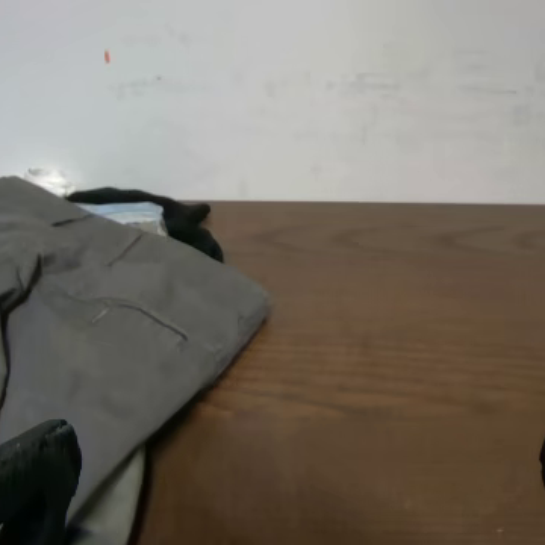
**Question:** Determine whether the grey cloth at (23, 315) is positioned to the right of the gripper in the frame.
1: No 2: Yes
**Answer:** 1

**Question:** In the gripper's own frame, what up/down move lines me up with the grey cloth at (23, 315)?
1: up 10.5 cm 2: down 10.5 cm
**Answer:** 2

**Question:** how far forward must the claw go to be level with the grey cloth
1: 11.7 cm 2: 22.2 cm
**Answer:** 2

